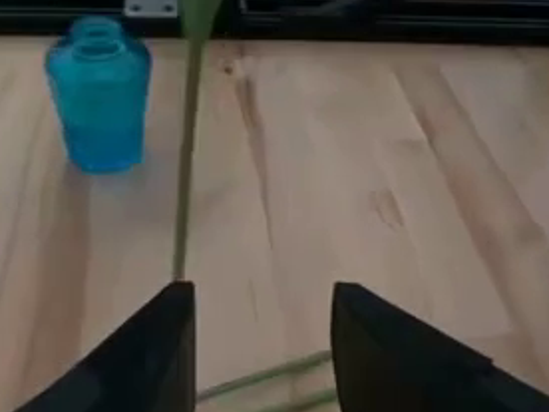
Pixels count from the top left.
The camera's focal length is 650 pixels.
> Is the spot at pixel 90,207 set back farther from the camera than the spot at pixel 267,405? Reply YES or NO.
YES
> what's the real distance the spot at pixel 281,397 to the spot at pixel 243,211
I need it in centimeters. A rough figure will do.
14cm
> Please give distance of the spot at pixel 305,313 from the spot at pixel 90,207. I need it in centimeters. A rough figure will do.
16cm
> Next, the distance between the spot at pixel 267,405 and the spot at pixel 444,10. I need it in centimeters. A rough figure will do.
49cm
